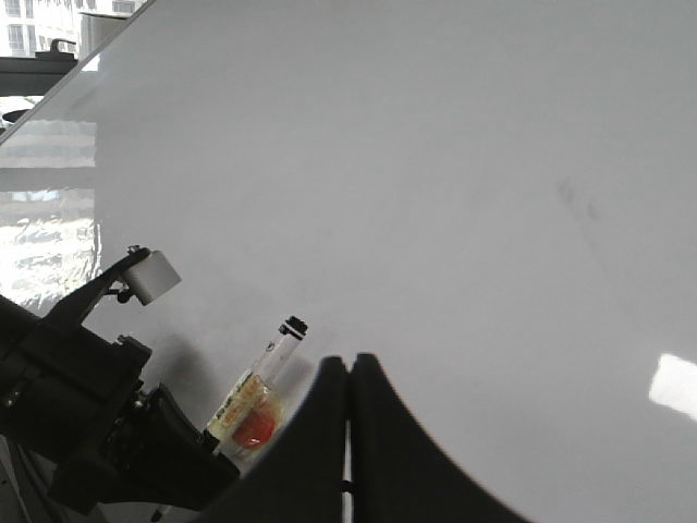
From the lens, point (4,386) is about 25.9 centimeters away.
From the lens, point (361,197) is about 40.5 centimeters away.
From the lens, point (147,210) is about 53.1 centimeters away.
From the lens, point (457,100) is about 41.1 centimeters away.
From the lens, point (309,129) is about 48.0 centimeters away.
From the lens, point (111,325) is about 45.7 centimeters away.
